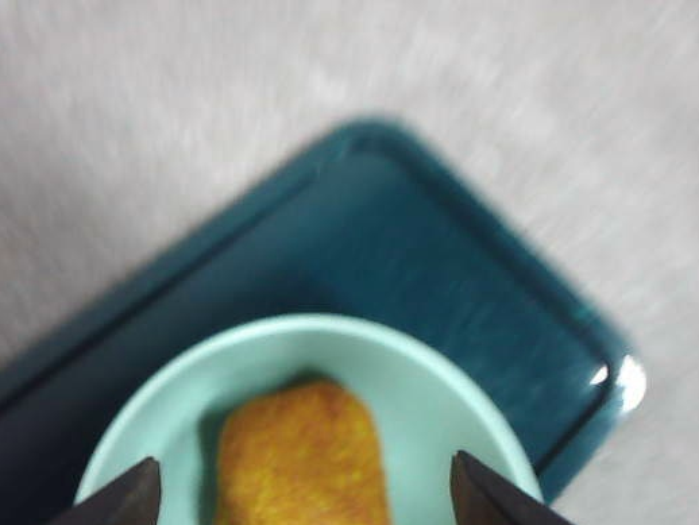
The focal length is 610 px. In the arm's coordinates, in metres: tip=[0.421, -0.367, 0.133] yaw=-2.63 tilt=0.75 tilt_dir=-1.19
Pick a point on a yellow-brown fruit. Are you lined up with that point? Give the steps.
Yellow-brown fruit: at (301, 508)
Where the gripper would land, going straight down: (292, 499)
Error right in the picture ≈ 0.003 m
Error up in the picture ≈ -0.003 m
Picture right, in the arm's axes = (cos(yaw), sin(yaw)) = (cos(-2.63), sin(-2.63)) = (-0.872, -0.490)
Picture up, in the arm's axes = (-sin(yaw), cos(yaw)) = (0.490, -0.872)
Move = error right · picture right + error up · picture up = 0.003 · (-0.872, -0.490) + (-0.003) · (0.490, -0.872) = (-0.004, 0.001) m
Goal = tip + move = (0.421, -0.367) + (-0.004, 0.001) = (0.417, -0.366) m
Distance to move = √((-0.004)² + 0.001²) = 0.004 m
Lined up (within 0.02 m)? 0.004 < 0.02, so yes
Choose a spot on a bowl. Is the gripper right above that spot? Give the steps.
Bowl: at (433, 392)
Where the gripper would land, going straight down: (292, 499)
Error right in the picture ≈ 0.043 m
Error up in the picture ≈ 0.031 m
Picture right, in the arm's axes = (cos(yaw), sin(yaw)) = (cos(-2.63), sin(-2.63)) = (-0.872, -0.490)
Picture up, in the arm's axes = (-sin(yaw), cos(yaw)) = (0.490, -0.872)
Move = error right · picture right + error up · picture up = 0.043 · (-0.872, -0.490) + 0.031 · (0.490, -0.872) = (-0.022, -0.048) m
Goal = tip + move = (0.421, -0.367) + (-0.022, -0.048) = (0.399, -0.415) m
Distance to move = √((-0.022)² + (-0.048)²) = 0.053 m
Lined up (within 0.02 m)? 0.053 ≥ 0.02, so no
